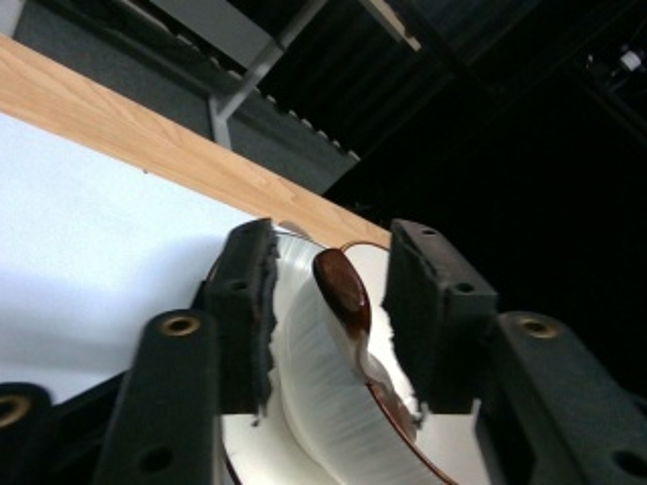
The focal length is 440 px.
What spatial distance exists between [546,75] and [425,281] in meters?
1.31

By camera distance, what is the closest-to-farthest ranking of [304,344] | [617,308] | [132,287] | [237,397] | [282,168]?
[237,397] → [304,344] → [132,287] → [617,308] → [282,168]

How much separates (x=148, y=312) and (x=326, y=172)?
2.08 meters

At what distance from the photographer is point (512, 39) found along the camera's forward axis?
1303 mm

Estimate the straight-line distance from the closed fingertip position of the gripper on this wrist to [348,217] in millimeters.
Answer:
369

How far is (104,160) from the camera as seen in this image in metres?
0.22

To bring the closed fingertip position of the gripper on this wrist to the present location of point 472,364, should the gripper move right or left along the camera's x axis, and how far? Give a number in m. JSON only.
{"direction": "right", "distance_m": 0.026}

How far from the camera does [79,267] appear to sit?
0.567ft

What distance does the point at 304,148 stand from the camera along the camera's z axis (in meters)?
2.23

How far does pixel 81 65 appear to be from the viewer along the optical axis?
52.37 inches

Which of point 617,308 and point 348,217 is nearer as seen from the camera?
point 348,217

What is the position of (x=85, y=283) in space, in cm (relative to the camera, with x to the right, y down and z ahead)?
(-9.6, 1.7, 17.1)

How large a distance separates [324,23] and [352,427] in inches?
83.29

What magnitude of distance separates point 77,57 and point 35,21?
155 millimetres

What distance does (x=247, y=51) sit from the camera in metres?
1.59

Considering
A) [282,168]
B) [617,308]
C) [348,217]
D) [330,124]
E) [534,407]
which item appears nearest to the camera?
[534,407]

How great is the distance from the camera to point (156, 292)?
19.5cm

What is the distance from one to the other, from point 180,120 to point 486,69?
102.5 centimetres

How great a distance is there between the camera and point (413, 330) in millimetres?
93

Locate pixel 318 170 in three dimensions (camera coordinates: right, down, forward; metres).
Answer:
(-0.029, -0.352, 2.167)

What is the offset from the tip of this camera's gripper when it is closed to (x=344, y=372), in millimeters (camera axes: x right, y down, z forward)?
(6, 36, 33)

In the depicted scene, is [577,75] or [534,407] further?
[577,75]

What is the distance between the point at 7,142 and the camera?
0.596 ft

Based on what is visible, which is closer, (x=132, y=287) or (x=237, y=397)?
(x=237, y=397)

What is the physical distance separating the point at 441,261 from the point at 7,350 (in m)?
0.14

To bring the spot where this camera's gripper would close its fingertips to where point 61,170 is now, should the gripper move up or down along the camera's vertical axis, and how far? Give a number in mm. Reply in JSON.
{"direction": "up", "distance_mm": 41}

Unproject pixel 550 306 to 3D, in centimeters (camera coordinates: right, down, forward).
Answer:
(54.5, 15.4, 109.5)
